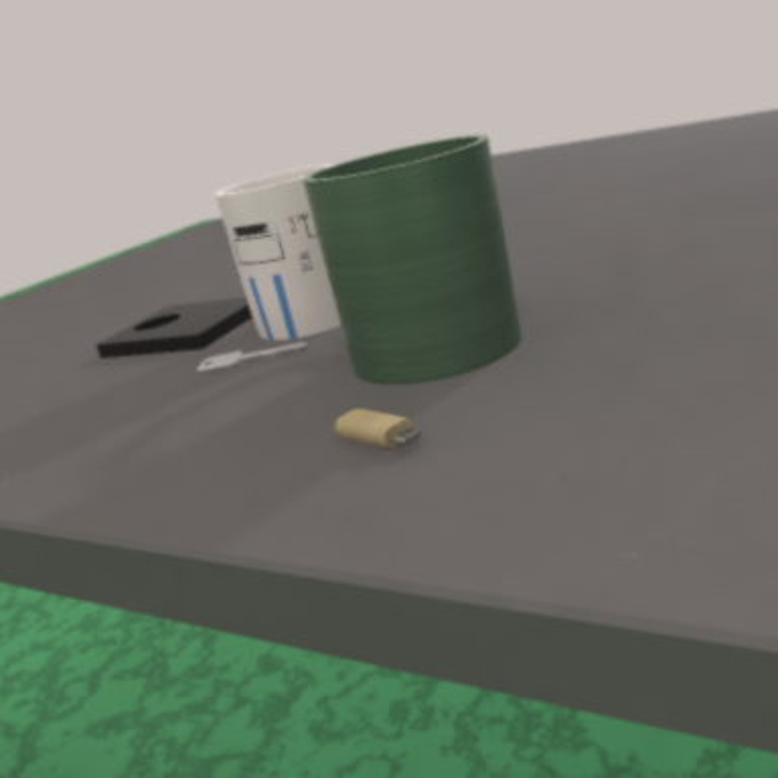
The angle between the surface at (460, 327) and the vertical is 1°.
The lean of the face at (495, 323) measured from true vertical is 1°.
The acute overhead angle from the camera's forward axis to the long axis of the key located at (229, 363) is 83°.
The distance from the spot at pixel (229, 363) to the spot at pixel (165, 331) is 9.0 cm.
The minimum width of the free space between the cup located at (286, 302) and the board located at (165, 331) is 2.0 cm.
